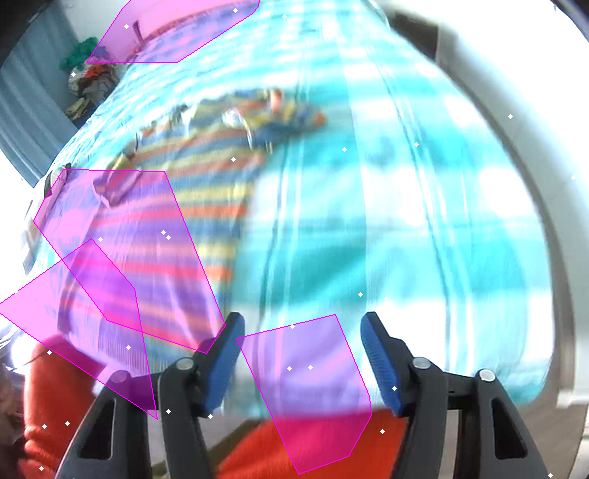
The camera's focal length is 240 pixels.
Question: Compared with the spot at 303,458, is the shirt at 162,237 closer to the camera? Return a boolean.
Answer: false

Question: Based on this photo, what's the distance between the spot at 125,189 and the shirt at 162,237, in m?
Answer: 0.204 m

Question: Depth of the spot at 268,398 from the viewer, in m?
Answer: 0.194 m

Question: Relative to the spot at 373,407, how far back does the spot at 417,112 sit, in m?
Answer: 0.146 m

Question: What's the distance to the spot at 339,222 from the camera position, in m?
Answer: 0.257 m

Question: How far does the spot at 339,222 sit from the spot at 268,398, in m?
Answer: 0.197 m

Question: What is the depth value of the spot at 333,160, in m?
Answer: 0.301 m

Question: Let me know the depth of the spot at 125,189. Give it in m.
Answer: 0.379 m

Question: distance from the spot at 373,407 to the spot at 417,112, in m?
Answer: 0.407 m

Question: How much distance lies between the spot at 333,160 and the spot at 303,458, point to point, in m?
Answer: 0.351 m

